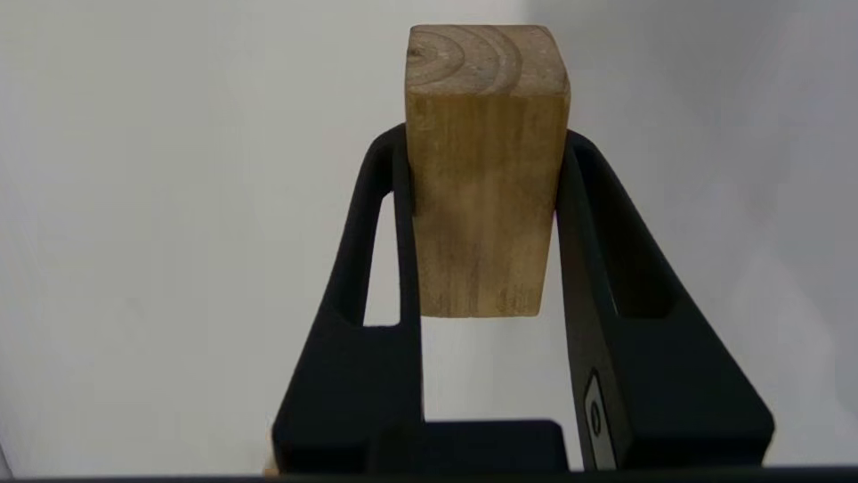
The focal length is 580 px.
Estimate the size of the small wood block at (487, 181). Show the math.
Physical size ≈ 6.3 cm
Edges: (487, 26), (487, 316)
Size in the image = 316 − 26 = 290 px
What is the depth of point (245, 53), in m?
0.256
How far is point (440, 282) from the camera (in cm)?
12.5
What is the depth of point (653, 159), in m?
0.235
